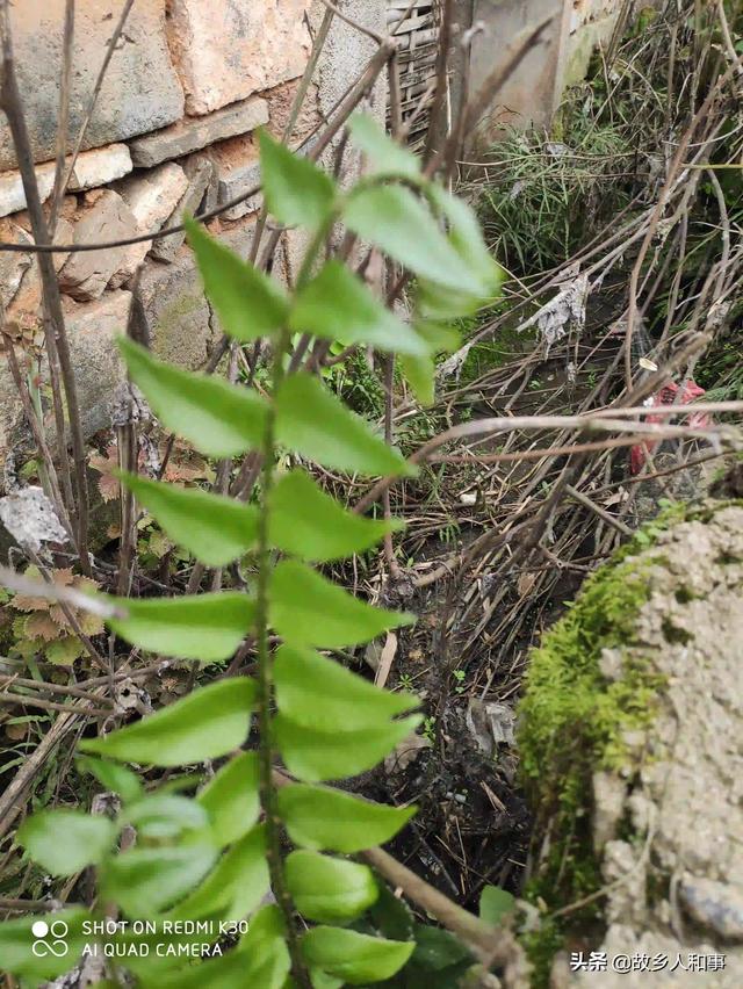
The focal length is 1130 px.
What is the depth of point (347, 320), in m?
0.806
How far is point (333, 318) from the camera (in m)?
0.807
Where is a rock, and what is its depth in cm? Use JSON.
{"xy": [98, 355], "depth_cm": 171.2}
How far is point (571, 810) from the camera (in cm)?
93.3
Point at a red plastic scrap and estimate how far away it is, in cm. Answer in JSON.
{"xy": [668, 399], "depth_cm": 168.8}
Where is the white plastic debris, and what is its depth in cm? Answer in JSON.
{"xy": [562, 310], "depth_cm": 172.4}
